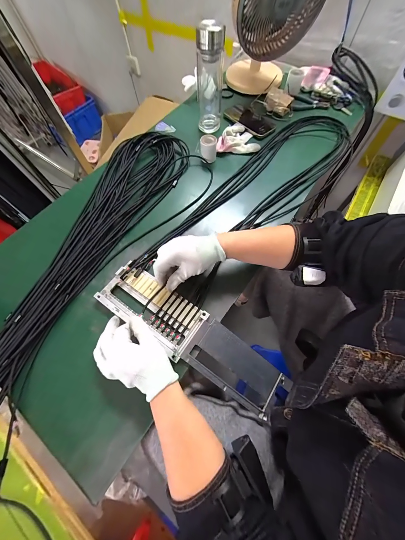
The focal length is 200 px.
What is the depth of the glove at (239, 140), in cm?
58.8
